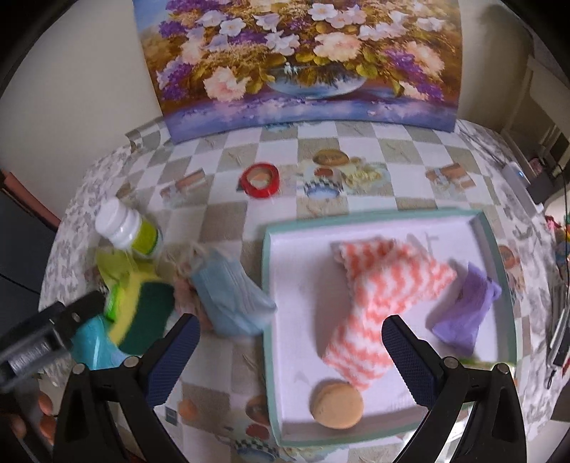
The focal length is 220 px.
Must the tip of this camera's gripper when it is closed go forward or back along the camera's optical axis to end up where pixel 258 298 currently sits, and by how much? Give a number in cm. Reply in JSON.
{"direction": "forward", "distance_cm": 5.7}

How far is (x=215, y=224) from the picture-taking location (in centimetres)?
28.6

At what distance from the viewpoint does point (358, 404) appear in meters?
0.16

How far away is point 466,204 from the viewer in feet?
0.79

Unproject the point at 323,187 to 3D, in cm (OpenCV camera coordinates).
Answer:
(4.6, -8.5, 28.3)

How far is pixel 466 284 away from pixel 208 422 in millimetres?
340

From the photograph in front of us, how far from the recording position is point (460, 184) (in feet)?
0.84

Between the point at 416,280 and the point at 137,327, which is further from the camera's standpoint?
the point at 137,327

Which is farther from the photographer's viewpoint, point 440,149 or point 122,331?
point 440,149

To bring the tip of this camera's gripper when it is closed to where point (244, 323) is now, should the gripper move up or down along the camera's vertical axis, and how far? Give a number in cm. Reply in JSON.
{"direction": "down", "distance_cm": 3.0}

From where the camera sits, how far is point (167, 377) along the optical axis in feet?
0.22

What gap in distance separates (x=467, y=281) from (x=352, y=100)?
0.33m

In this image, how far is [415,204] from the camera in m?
0.25

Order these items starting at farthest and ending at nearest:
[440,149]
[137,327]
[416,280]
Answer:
[440,149] > [137,327] > [416,280]

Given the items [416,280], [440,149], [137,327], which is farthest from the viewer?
[440,149]

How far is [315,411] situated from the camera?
0.17m

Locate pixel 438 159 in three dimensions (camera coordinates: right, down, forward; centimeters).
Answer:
(24.9, -15.3, 27.7)

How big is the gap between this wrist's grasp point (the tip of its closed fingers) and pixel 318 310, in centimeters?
9.9

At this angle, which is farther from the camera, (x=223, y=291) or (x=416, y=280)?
(x=223, y=291)

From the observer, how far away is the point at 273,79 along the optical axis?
287 mm

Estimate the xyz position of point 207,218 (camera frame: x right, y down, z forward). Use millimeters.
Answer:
(-115, -45, 293)

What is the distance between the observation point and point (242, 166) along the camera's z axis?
32.3 centimetres

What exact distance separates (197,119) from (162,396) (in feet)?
1.46

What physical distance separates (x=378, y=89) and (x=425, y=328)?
0.37 m

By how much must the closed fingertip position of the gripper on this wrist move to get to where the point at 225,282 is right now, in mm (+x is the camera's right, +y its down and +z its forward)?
(-58, -7, 62)

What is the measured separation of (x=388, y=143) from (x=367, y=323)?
29.2 centimetres

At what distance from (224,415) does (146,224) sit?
0.26 m
